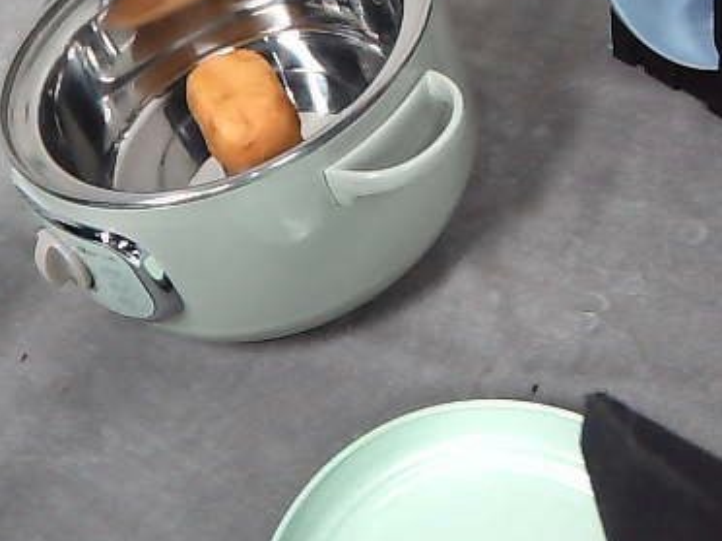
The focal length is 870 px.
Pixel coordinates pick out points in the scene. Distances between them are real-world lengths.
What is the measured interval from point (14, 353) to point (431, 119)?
0.973 feet

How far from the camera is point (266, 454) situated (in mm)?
444

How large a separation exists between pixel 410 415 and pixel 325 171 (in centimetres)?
11.9

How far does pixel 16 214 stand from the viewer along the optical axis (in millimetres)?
598

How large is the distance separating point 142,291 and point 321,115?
0.619 feet

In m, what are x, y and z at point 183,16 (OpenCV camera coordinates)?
(-0.107, -0.154, 0.518)

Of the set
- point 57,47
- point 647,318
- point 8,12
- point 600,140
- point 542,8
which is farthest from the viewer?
point 8,12

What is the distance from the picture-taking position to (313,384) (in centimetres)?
46.0

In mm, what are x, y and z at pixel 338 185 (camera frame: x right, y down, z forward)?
(-10, -37, 380)

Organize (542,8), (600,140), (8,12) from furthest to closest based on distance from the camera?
(8,12) > (542,8) > (600,140)

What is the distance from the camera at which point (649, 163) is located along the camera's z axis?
19.34 inches

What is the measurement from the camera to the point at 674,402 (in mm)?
412

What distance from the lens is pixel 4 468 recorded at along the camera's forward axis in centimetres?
47.7

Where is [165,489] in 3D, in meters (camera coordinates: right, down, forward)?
(-0.099, 0.111, 0.445)

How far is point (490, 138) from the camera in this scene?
1.737 ft

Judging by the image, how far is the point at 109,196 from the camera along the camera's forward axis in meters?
0.388

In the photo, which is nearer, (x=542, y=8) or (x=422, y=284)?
(x=422, y=284)

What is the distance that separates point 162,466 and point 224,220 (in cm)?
15.0

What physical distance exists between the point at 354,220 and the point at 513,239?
118 mm

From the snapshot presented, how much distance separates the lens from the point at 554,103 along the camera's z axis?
0.533 m

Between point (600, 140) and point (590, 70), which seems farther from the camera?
point (590, 70)

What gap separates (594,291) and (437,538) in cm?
14.7
